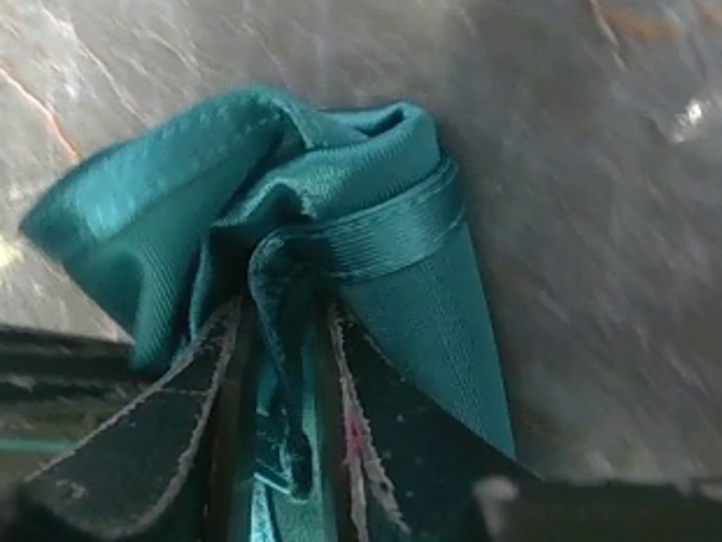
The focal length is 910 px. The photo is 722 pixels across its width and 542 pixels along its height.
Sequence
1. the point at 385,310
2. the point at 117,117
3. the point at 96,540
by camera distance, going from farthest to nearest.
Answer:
the point at 117,117
the point at 385,310
the point at 96,540

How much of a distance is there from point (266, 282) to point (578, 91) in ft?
0.170

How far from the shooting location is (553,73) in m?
0.114

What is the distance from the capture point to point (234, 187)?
0.131m

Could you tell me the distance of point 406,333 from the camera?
129 millimetres

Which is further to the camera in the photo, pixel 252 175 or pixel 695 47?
pixel 252 175

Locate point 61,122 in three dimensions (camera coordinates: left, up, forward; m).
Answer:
(0.071, 0.035, 0.211)

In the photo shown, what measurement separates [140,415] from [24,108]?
5.98 inches

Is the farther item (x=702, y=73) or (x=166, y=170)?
(x=166, y=170)

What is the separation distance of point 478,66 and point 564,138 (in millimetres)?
16

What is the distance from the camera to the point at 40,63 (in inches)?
8.24

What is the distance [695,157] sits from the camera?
10.5 centimetres

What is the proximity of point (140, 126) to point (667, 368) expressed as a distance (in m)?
0.117

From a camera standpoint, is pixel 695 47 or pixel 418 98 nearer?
pixel 695 47

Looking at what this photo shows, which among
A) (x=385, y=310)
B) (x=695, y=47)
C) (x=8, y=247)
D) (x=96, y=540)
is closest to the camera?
(x=96, y=540)

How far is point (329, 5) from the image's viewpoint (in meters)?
0.137

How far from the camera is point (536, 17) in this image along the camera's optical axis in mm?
113

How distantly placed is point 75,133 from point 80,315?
0.174ft

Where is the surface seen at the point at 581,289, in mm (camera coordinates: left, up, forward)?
(-29, -2, 123)

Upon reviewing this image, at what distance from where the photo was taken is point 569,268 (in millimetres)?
123

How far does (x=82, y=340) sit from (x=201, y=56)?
5.9cm

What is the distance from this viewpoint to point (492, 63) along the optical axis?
0.394ft

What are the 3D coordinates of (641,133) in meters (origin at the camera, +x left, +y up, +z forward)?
(-0.033, 0.016, 0.109)
